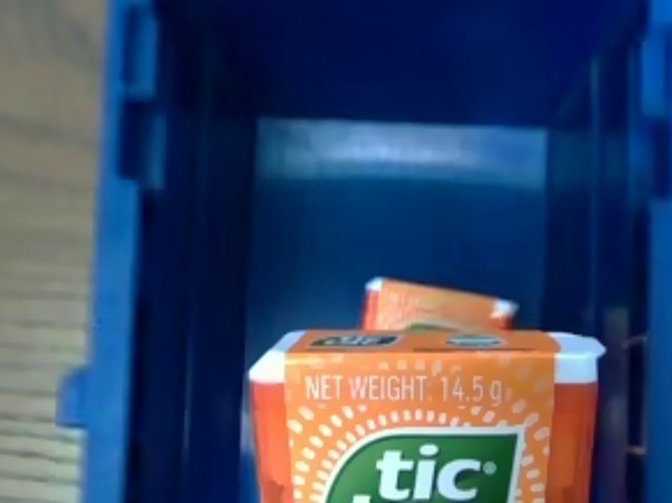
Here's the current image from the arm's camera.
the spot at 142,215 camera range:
0.133 m.
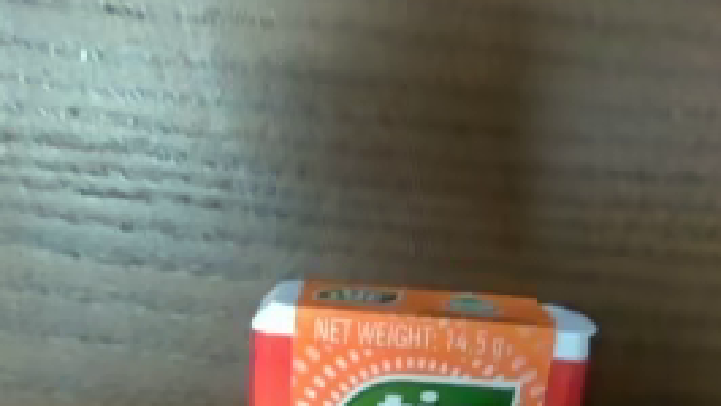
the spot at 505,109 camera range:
0.109 m.
